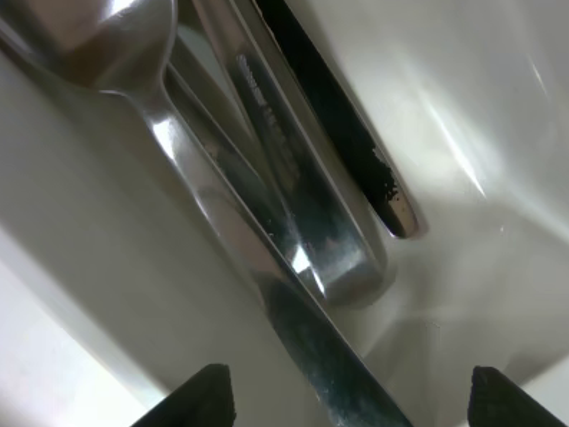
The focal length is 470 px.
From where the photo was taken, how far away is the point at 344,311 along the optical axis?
0.139 metres

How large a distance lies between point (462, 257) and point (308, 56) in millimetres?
73

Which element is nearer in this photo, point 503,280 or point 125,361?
point 125,361

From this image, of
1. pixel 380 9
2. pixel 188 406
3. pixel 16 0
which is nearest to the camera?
pixel 188 406

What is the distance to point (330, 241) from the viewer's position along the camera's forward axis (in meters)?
0.132

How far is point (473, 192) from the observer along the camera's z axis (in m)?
0.132

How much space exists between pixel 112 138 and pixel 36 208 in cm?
3.1

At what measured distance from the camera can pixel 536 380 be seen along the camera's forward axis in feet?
0.348

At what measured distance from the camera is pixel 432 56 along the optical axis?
120 mm

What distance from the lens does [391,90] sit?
124 mm

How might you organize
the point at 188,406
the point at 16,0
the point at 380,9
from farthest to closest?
the point at 380,9 > the point at 16,0 > the point at 188,406

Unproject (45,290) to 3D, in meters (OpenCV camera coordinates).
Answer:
(-0.043, 0.014, 0.091)

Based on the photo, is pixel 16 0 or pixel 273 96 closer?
pixel 16 0

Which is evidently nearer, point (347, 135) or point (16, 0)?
point (16, 0)

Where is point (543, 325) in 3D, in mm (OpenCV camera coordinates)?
(69, 30, 115)

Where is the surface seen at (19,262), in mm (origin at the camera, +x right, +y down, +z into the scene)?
(-47, 9, 90)

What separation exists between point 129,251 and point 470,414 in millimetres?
82

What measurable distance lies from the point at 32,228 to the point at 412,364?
0.101 m

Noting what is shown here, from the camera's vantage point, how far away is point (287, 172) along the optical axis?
0.416 feet

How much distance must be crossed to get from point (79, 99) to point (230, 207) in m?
0.048

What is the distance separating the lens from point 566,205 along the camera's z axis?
0.120 m

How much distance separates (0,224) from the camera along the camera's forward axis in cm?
8.9

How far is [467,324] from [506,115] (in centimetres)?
6.1
